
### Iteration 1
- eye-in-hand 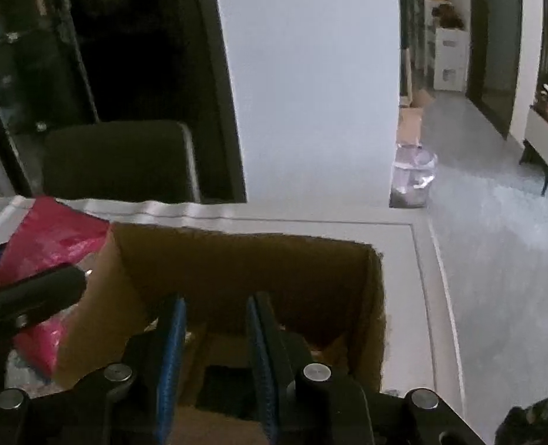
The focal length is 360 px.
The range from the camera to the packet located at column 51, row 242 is 0.14 meters.
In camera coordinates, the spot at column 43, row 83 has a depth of 1.39 meters.
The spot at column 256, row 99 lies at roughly 1.25 meters from the camera.

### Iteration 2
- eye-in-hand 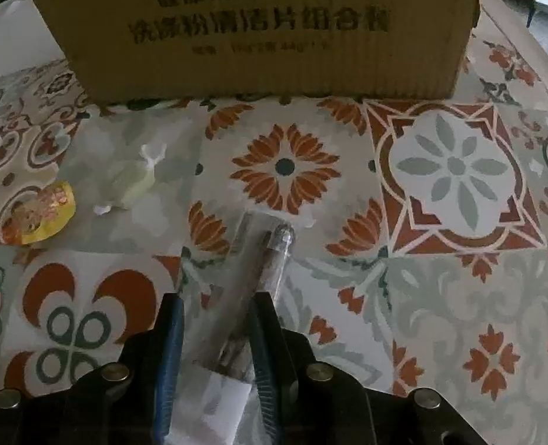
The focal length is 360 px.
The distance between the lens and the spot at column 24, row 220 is 0.16 meters.
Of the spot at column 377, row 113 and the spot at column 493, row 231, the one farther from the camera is the spot at column 377, row 113.
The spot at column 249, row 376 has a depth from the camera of 0.12 meters.
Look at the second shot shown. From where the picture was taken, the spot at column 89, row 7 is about 0.15 meters away.
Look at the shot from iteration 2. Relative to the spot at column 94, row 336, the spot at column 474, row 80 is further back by 0.06 meters.
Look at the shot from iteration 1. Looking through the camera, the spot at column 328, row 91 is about 1.20 meters away.
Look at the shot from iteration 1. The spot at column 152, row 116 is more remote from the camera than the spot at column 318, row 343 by 1.18 meters.
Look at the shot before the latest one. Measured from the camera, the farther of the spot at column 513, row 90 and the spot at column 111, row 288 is the spot at column 513, row 90.
